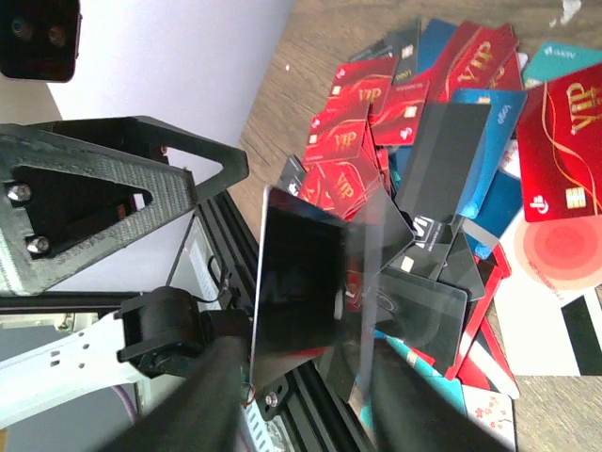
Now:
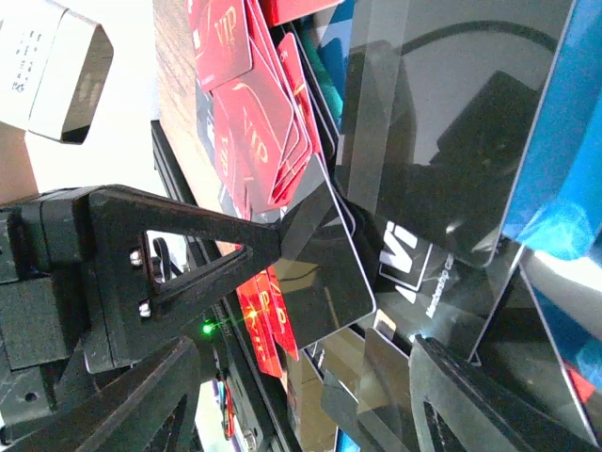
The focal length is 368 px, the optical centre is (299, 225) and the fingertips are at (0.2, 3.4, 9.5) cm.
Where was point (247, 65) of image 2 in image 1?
[355, 155]
